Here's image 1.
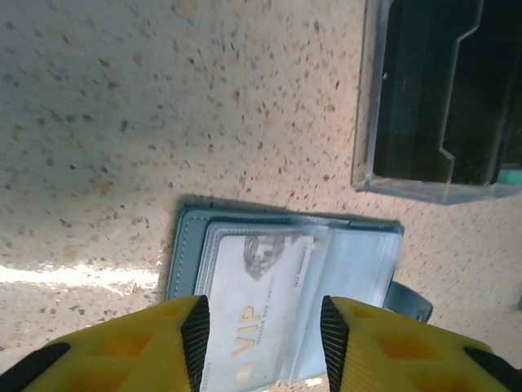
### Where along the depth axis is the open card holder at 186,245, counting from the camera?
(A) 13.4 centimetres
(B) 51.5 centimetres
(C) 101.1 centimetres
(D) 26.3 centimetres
A

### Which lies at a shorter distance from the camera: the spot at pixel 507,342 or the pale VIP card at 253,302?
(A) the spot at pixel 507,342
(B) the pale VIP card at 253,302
B

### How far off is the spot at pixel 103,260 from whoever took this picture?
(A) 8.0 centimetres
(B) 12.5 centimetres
B

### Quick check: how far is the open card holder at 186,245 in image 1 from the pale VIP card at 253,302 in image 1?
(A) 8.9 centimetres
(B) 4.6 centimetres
B

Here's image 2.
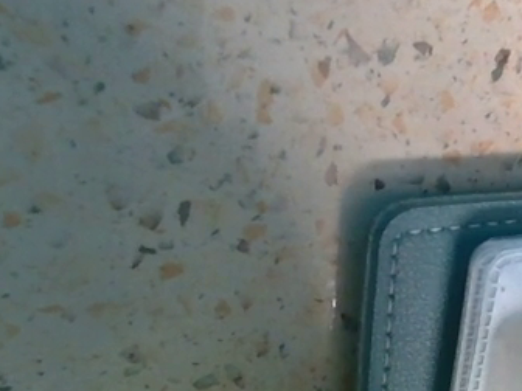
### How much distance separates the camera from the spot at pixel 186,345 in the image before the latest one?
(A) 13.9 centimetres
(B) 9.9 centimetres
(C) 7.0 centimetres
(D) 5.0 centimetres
C

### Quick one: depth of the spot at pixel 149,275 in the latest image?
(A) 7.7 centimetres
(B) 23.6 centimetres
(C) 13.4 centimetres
A

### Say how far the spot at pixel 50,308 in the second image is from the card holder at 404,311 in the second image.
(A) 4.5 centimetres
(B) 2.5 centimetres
A

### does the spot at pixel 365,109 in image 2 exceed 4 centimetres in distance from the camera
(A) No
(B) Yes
B

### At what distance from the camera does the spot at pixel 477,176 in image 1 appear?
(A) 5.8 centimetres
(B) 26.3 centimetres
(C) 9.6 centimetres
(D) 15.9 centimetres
D

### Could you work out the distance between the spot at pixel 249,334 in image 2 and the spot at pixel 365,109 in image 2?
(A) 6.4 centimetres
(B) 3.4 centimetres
B

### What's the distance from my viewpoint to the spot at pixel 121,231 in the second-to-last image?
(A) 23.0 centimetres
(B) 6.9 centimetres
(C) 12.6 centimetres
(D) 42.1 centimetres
C

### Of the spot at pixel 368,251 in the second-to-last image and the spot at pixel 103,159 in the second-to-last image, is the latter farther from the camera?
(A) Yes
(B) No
B

